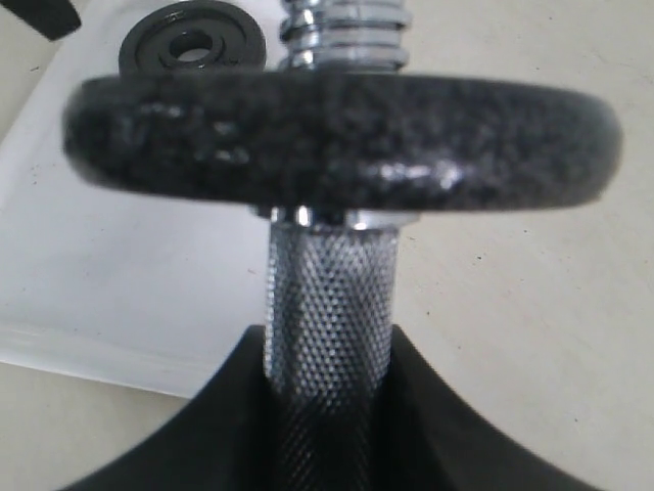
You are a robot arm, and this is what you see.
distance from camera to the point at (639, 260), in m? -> It's 0.263 meters away.
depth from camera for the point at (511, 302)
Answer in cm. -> The depth is 25.3 centimeters.
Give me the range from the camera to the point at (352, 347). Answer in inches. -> Looks like 3.2 inches.
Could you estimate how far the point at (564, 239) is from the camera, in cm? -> 27.0 centimeters, roughly.
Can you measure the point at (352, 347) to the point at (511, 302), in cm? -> Around 19.3 centimeters.
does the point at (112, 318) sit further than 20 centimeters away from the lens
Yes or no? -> Yes.
